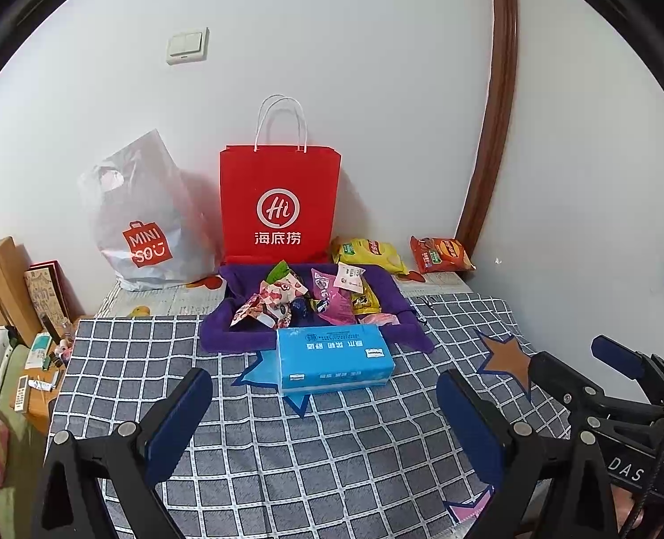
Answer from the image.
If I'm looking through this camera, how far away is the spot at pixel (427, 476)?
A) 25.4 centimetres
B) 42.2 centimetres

A) 25.4 centimetres

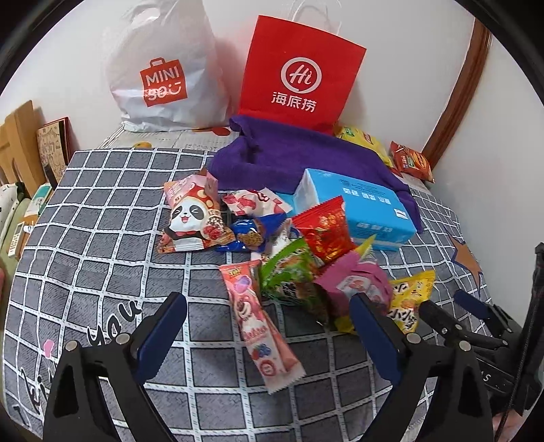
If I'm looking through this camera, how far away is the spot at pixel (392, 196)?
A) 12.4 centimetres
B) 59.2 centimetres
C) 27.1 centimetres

C) 27.1 centimetres

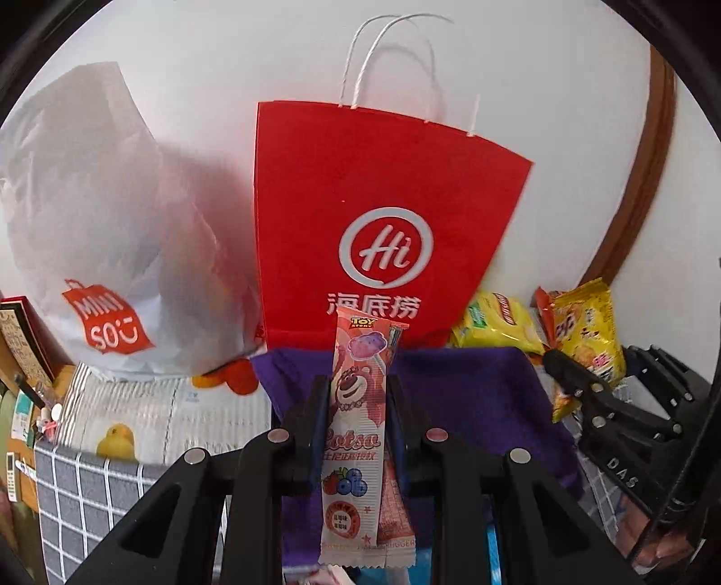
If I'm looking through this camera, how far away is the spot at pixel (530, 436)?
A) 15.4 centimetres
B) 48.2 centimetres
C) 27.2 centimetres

C) 27.2 centimetres

